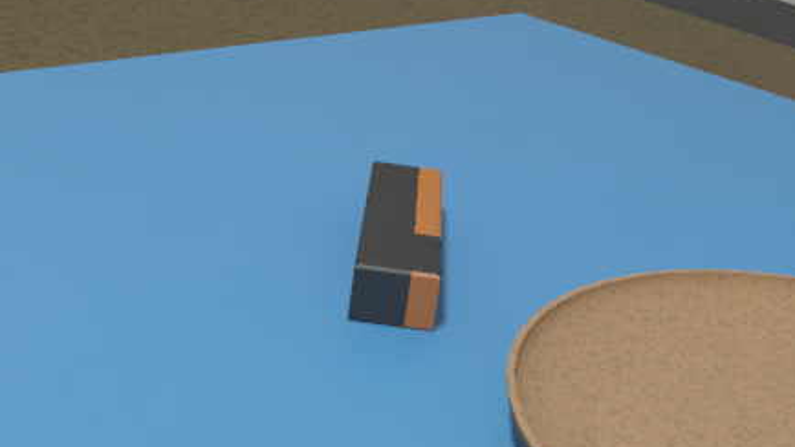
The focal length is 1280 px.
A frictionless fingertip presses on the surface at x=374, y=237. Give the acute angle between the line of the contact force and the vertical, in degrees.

0

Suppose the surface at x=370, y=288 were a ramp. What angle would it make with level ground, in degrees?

90

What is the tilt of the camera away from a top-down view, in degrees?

68

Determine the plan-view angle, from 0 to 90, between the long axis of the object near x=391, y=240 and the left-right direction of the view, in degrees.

88

